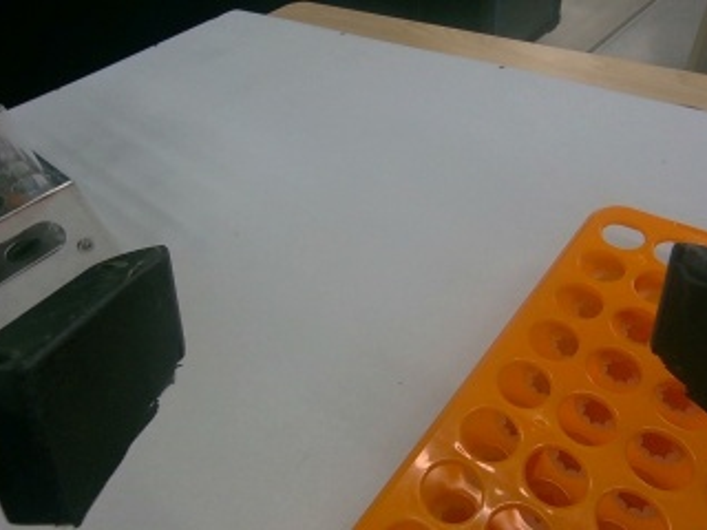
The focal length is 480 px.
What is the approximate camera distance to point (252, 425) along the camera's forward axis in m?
0.224

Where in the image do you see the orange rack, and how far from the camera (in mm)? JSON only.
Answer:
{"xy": [586, 422], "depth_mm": 155}

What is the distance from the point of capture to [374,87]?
437 mm

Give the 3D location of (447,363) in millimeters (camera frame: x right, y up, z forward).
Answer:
(46, -47, 229)

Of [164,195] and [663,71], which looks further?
[663,71]

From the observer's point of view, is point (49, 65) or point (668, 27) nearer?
point (49, 65)

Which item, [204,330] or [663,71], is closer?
[204,330]

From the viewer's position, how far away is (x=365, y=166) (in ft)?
1.160

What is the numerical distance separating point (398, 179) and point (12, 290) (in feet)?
0.769

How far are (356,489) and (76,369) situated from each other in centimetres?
15.9

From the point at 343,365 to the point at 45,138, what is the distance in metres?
0.392

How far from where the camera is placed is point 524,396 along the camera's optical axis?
0.165 meters

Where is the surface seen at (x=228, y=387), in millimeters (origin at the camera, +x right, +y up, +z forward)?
(-61, -60, 240)

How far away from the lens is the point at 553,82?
15.65 inches

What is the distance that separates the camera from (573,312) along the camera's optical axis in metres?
0.188

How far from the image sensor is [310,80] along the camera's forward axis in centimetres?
46.4

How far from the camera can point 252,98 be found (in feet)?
1.495

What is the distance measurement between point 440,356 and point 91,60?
0.962 metres
